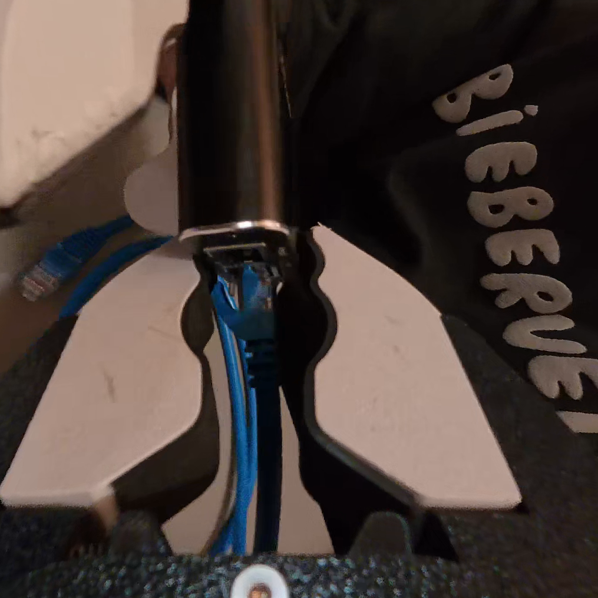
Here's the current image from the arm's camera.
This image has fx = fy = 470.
* **distance camera to the spot at pixel (x=239, y=502) (centimeters):** 23
* **range to the spot at pixel (x=535, y=197) (centimeters):** 35
* **viewer distance to the spot at pixel (x=423, y=258) (centimeters):** 35
